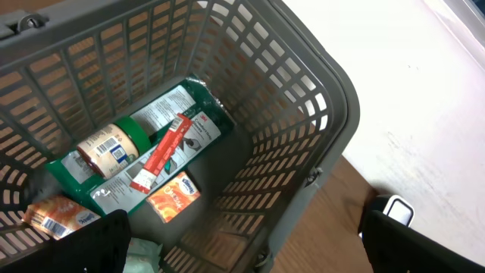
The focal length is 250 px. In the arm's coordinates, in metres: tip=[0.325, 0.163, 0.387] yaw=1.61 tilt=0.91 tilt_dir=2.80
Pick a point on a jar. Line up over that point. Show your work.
Jar: at (114, 144)
Spot straight below the gripper: (146, 228)
Offset right in the image: about -0.068 m
Offset up in the image: about 0.113 m
Image right, in the arm's axes = (cos(yaw), sin(yaw)) = (cos(1.61), sin(1.61)) = (-0.039, 0.999)
Image up, in the arm's axes = (-sin(yaw), cos(yaw)) = (-0.999, -0.039)
Move = offset right * image right + offset up * image up = -0.068 * (-0.039, 0.999) + 0.113 * (-0.999, -0.039) = (-0.110, -0.072) m
Goal = tip + move = (0.325, 0.163) + (-0.110, -0.072) = (0.215, 0.091) m
Length of the move = sqrt((-0.110)^2 + (-0.072)^2) = 0.131 m
Lined up to begin with (within 0.02 m)? 0.131 >= 0.02, so no
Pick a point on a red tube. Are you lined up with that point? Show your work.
Red tube: at (161, 152)
Spot straight below the gripper: (146, 228)
Offset right in the image: about 0.006 m
Offset up in the image: about 0.128 m
Image right, in the arm's axes = (cos(yaw), sin(yaw)) = (cos(1.61), sin(1.61)) = (-0.039, 0.999)
Image up, in the arm's axes = (-sin(yaw), cos(yaw)) = (-0.999, -0.039)
Move = offset right * image right + offset up * image up = 0.006 * (-0.039, 0.999) + 0.128 * (-0.999, -0.039) = (-0.128, 0.001) m
Goal = tip + move = (0.325, 0.163) + (-0.128, 0.001) = (0.197, 0.164) m
Length of the move = sqrt((-0.128)^2 + 0.001^2) = 0.128 m
Lined up (within 0.02 m)? 0.128 >= 0.02, so no
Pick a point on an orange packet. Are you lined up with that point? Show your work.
Orange packet: at (173, 195)
Spot straight below the gripper: (146, 228)
Offset right in the image: about 0.033 m
Offset up in the image: about 0.054 m
Image right, in the arm's axes = (cos(yaw), sin(yaw)) = (cos(1.61), sin(1.61)) = (-0.039, 0.999)
Image up, in the arm's axes = (-sin(yaw), cos(yaw)) = (-0.999, -0.039)
Move = offset right * image right + offset up * image up = 0.033 * (-0.039, 0.999) + 0.054 * (-0.999, -0.039) = (-0.055, 0.031) m
Goal = tip + move = (0.325, 0.163) + (-0.055, 0.031) = (0.270, 0.194) m
Length of the move = sqrt((-0.055)^2 + 0.031^2) = 0.063 m
Lined up (within 0.02 m)? 0.063 >= 0.02, so no
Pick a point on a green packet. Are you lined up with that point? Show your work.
Green packet: at (198, 114)
Spot straight below the gripper: (146, 228)
Offset right in the image: about 0.067 m
Offset up in the image: about 0.216 m
Image right, in the arm's axes = (cos(yaw), sin(yaw)) = (cos(1.61), sin(1.61)) = (-0.039, 0.999)
Image up, in the arm's axes = (-sin(yaw), cos(yaw)) = (-0.999, -0.039)
Move = offset right * image right + offset up * image up = 0.067 * (-0.039, 0.999) + 0.216 * (-0.999, -0.039) = (-0.218, 0.059) m
Goal = tip + move = (0.325, 0.163) + (-0.218, 0.059) = (0.107, 0.222) m
Length of the move = sqrt((-0.218)^2 + 0.059^2) = 0.226 m
Lined up (within 0.02 m)? 0.226 >= 0.02, so no
